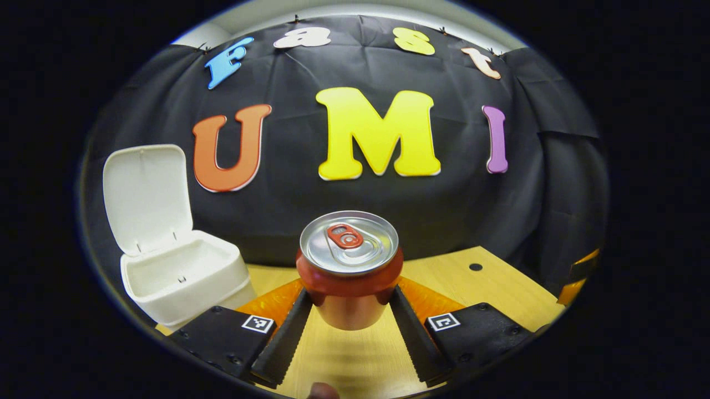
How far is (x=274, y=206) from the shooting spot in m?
0.47

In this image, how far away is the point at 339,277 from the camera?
85mm

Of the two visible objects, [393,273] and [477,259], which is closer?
[393,273]

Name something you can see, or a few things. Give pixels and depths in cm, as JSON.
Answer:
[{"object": "pop can", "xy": [348, 269], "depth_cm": 8.4}]

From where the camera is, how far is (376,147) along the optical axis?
1.502 ft

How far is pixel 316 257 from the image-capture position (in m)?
0.09

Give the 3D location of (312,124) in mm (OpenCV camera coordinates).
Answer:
(-113, -250, 437)

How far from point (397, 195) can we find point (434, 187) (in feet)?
0.38

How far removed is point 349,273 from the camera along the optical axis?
8.2 cm

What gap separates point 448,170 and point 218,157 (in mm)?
720

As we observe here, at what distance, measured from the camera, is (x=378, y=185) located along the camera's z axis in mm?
484

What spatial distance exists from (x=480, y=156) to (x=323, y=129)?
518 mm

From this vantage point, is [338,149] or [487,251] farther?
[487,251]

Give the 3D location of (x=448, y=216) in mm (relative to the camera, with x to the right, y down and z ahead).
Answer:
(315, 47, 524)

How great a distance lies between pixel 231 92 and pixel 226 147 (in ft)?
0.86

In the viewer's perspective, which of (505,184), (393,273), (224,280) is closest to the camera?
(393,273)

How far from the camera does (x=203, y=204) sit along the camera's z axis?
17.31 inches

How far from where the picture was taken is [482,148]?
0.46m
